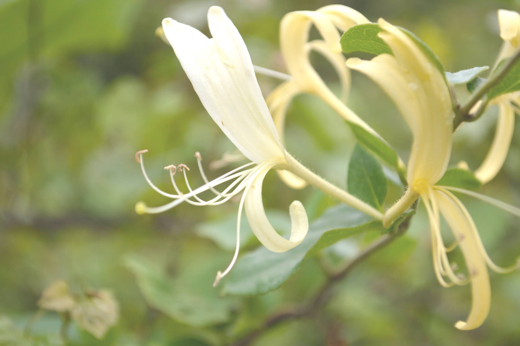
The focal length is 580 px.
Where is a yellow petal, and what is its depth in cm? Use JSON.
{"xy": [415, 101], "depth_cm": 7.3}
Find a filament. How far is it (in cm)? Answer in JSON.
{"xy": [238, 231], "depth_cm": 7.9}
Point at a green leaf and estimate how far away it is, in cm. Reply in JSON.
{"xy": [289, 262], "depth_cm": 9.4}
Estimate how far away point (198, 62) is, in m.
0.076
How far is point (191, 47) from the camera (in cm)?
7.6
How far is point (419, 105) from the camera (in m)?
0.073
